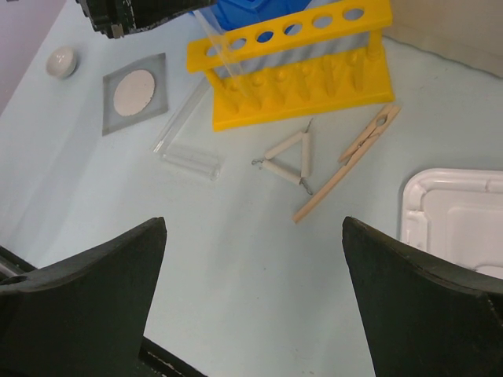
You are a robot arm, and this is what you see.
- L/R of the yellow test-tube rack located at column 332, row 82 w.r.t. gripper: right
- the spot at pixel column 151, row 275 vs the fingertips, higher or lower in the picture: lower
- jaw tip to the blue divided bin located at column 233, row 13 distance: 380 mm
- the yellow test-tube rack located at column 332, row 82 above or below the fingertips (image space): above
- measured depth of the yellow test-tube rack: 372 mm
